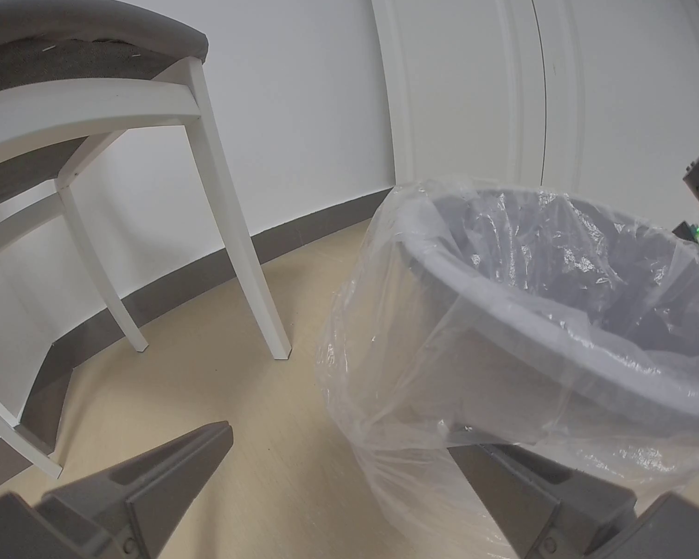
Of the spot at pixel (x=235, y=305) and the spot at pixel (x=494, y=221), which one is farther from the camera?
The spot at pixel (x=235, y=305)

The spot at pixel (x=173, y=132) is less than 80 centimeters from camera, true?
Yes

Along the viewing direction, how far away is the spot at pixel (x=251, y=298)? (in centimetres)
30.6 centimeters

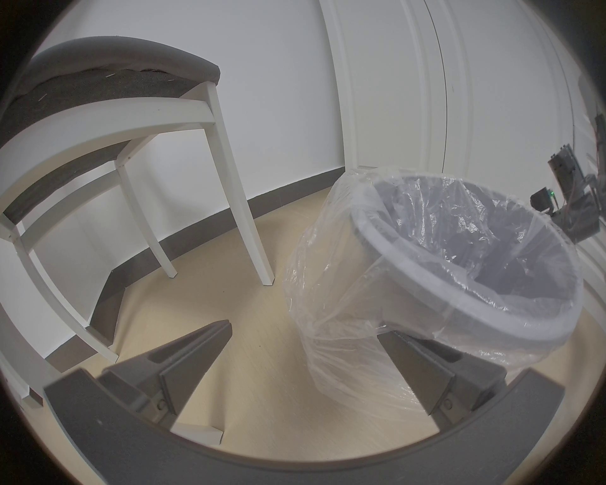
Of the spot at pixel (x=215, y=245) and the spot at pixel (x=276, y=373), which one is farther from the camera?
The spot at pixel (x=215, y=245)

The spot at pixel (x=336, y=128) is less than 40 centimeters from camera, true?
No

Along the viewing direction, how far away is the spot at pixel (x=301, y=143)? (in centimetres)
71.2 centimeters

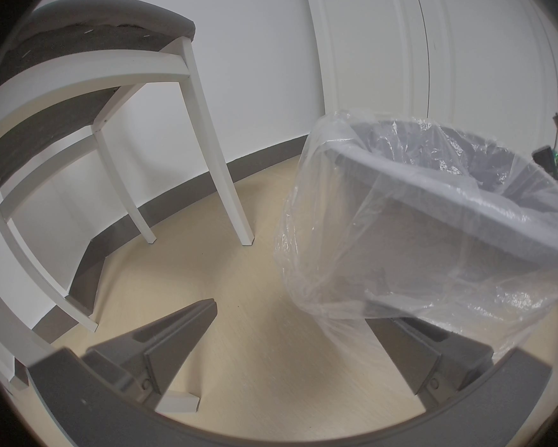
Of the spot at pixel (x=403, y=122) and the spot at pixel (x=256, y=152), which one is farther from the camera?
The spot at pixel (x=256, y=152)

The spot at pixel (x=280, y=316) is less than 20 centimeters from camera, true?
No

Along the viewing direction, how far away is the spot at pixel (x=268, y=317)? (in centimetres)
24.5 centimeters

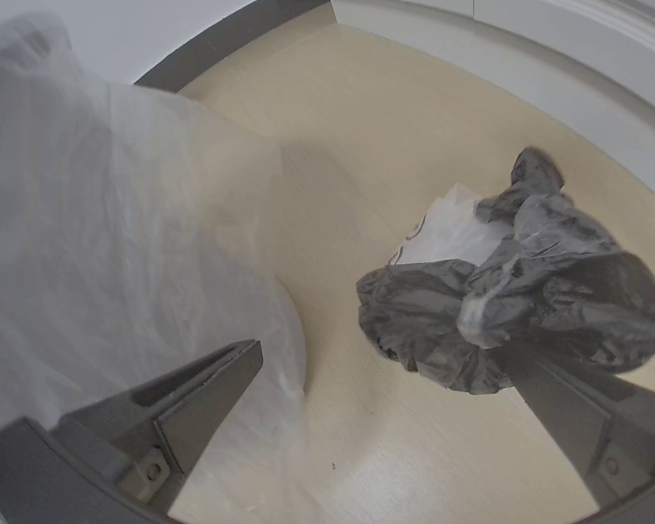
Of the spot at pixel (x=562, y=30) and the spot at pixel (x=228, y=16), which one is farther from the camera?
The spot at pixel (x=228, y=16)

The spot at pixel (x=329, y=237) is less than 10 centimeters from camera, true?
No

Along the viewing direction, how far away is the spot at pixel (x=327, y=67)? (in centimetres)
36.8 centimeters

